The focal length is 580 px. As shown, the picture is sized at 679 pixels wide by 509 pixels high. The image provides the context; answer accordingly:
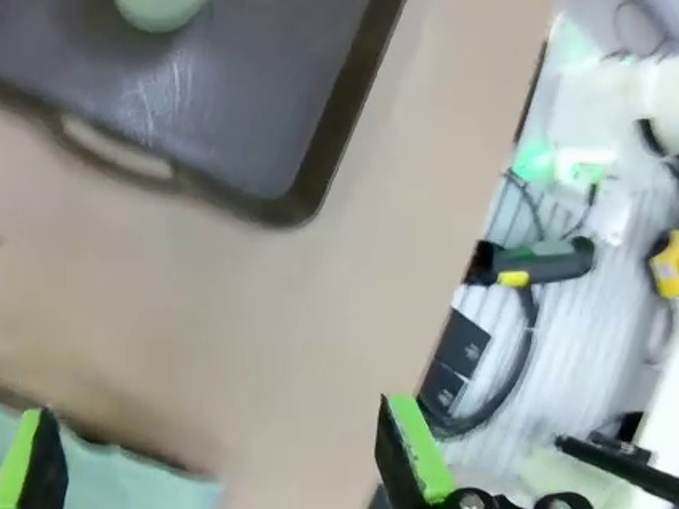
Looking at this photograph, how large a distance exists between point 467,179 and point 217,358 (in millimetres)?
259

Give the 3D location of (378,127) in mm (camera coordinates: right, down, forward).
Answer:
(32, -100, 455)

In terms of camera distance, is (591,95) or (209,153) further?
(591,95)

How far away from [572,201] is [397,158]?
0.373 meters

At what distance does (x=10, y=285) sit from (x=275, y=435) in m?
0.230

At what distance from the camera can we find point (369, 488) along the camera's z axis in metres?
0.484

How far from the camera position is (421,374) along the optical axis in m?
0.493

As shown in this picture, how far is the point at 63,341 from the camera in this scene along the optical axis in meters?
0.367

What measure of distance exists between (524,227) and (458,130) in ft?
0.914

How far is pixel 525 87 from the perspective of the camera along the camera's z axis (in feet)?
1.706

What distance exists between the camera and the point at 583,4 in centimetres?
177.0

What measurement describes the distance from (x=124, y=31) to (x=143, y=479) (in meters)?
0.316

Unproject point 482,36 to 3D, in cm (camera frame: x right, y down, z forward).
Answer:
(13.3, -19.5, 49.3)

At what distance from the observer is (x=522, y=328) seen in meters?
0.731

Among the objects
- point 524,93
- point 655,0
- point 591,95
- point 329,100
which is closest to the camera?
point 329,100

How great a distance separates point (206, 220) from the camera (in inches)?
15.88

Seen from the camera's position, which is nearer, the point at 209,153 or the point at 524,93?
the point at 209,153

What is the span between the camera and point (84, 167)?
1.192 feet

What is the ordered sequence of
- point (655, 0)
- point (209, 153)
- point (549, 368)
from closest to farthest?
point (209, 153) → point (549, 368) → point (655, 0)

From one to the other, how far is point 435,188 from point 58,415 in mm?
345

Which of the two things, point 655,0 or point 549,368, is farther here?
point 655,0

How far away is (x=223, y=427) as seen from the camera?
422 mm

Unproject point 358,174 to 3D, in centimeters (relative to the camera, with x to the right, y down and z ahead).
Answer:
(1.6, -6.2, 45.1)
